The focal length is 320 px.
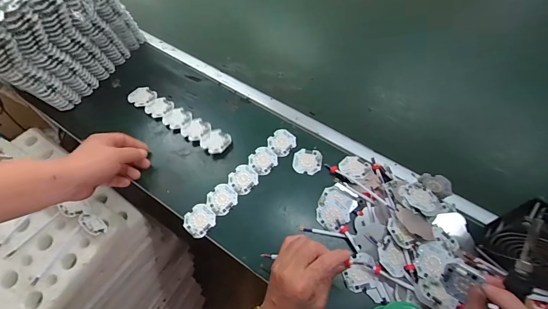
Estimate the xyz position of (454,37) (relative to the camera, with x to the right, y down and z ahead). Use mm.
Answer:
(602, -390, 1057)

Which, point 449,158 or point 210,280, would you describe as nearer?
point 449,158

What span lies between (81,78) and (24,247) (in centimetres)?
31.8

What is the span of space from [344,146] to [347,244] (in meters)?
0.170

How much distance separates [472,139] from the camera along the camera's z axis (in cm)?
66.4

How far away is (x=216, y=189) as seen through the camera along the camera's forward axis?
528 mm

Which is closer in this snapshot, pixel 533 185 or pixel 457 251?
pixel 457 251

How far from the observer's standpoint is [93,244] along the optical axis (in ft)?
1.796

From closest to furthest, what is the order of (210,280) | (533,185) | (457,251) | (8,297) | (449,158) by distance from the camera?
(457,251) < (8,297) < (533,185) < (449,158) < (210,280)

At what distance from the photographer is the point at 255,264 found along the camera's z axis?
1.534 ft

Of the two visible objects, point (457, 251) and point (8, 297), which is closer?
point (457, 251)

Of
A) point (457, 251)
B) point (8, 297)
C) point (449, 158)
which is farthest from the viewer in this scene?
point (449, 158)

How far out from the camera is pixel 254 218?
0.507 metres

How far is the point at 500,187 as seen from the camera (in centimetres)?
69.6

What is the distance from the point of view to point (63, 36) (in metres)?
0.544

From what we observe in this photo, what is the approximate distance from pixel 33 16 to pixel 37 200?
296mm

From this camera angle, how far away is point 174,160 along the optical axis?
56.2 cm

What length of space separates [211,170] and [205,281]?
34.13 inches

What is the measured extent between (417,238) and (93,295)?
0.581 meters

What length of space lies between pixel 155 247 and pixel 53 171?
354mm

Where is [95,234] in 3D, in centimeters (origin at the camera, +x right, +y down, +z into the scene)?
(-29.9, 13.4, 53.3)

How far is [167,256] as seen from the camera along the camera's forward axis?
770 millimetres

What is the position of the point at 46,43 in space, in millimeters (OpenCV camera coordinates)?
(-378, -185, 526)
